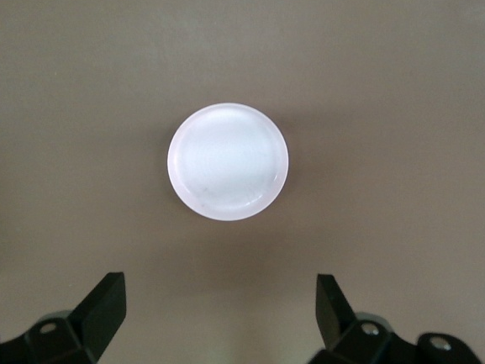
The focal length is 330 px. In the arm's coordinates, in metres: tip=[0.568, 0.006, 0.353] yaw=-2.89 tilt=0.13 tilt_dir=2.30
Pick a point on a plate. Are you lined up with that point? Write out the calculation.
Plate: at (228, 155)
Going straight down, the gripper lands at: (222, 149)
Error right in the picture ≈ 0.009 m
Error up in the picture ≈ -0.010 m
Picture right, in the arm's axes = (cos(yaw), sin(yaw)) = (cos(-2.89), sin(-2.89)) = (-0.969, -0.249)
Picture up, in the arm's axes = (-sin(yaw), cos(yaw)) = (0.249, -0.969)
Move = error right · picture right + error up · picture up = 0.009 · (-0.969, -0.249) + (-0.010) · (0.249, -0.969) = (-0.011, 0.007) m
Goal = tip + move = (0.568, 0.006) + (-0.011, 0.007) = (0.557, 0.013) m
Length of the move = √((-0.011)² + 0.007²) = 0.013 m
Lined up (within 0.02 m)? 0.013 < 0.02, so yes
